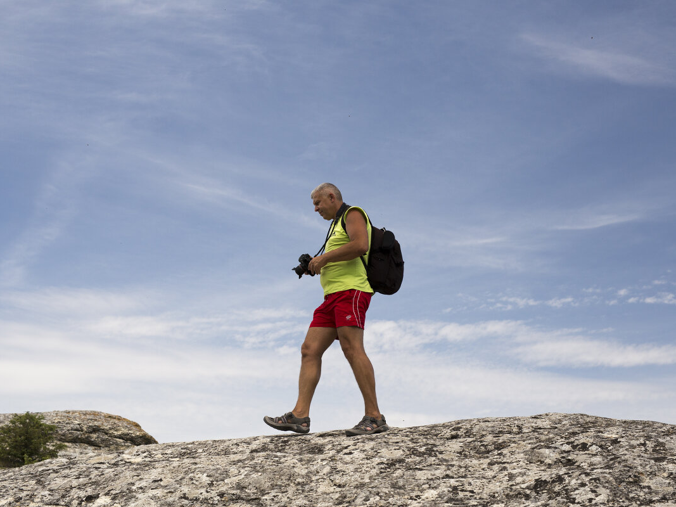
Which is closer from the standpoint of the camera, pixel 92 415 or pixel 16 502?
pixel 16 502

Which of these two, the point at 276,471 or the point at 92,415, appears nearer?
the point at 276,471

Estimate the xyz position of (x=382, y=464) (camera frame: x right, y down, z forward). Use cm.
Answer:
(39, 184, 515)

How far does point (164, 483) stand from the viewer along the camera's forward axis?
5.31 meters

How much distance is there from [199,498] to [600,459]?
329 cm

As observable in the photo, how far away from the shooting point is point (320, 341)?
6.92 metres

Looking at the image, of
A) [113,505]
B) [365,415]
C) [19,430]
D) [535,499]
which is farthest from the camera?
[19,430]

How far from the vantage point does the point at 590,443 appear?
198 inches

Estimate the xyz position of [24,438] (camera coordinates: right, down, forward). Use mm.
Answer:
(-6398, 3786, 12224)

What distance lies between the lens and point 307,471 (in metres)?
5.22

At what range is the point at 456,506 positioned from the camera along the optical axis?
171 inches

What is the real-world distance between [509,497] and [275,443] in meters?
2.62

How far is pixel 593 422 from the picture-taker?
5834 millimetres

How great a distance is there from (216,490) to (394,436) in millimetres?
1798

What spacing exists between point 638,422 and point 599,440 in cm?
103

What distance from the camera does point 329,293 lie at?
6.91 meters

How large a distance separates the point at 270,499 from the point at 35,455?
9236mm

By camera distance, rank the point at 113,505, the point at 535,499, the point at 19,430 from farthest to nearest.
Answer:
the point at 19,430 > the point at 113,505 > the point at 535,499

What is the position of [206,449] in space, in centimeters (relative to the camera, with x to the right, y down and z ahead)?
(-138, 207, 627)

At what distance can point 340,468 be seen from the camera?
518cm

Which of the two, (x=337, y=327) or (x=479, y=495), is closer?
(x=479, y=495)

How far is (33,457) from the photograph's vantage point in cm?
1190

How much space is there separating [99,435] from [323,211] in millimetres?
9078
